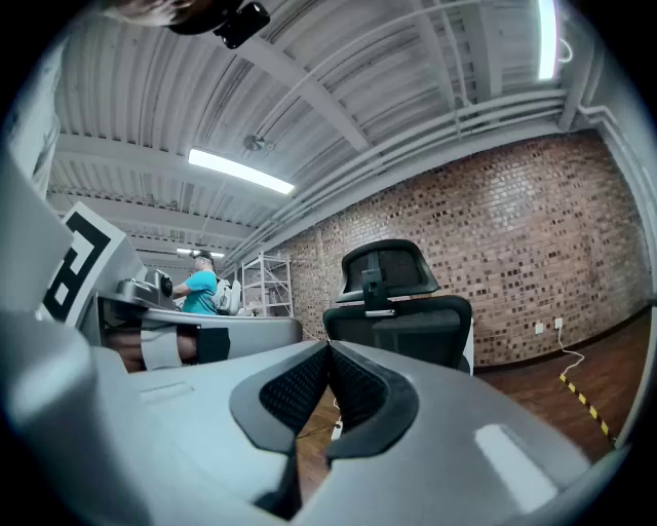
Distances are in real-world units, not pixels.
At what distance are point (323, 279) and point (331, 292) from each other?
247 mm

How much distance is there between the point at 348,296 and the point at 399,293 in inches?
6.68

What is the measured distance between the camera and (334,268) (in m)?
2.40

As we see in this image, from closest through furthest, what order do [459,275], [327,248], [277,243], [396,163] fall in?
[459,275] → [396,163] → [327,248] → [277,243]

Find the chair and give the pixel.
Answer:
(395,303)

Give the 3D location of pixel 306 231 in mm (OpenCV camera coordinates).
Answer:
(-464, -598, 2910)

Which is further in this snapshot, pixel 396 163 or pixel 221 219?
pixel 221 219

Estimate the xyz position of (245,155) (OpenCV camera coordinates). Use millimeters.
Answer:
(-1185, -1500, 1754)

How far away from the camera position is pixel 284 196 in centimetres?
274.7

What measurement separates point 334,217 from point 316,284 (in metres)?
1.16

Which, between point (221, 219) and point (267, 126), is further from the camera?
point (221, 219)

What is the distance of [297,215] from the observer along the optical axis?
2716mm

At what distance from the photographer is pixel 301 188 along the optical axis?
103.38 inches

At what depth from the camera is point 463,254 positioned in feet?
4.36

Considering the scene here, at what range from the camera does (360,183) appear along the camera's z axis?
219.6 cm

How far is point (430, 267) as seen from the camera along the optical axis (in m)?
1.54

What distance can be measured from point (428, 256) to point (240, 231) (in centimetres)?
396.8

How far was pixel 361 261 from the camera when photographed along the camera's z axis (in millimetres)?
523
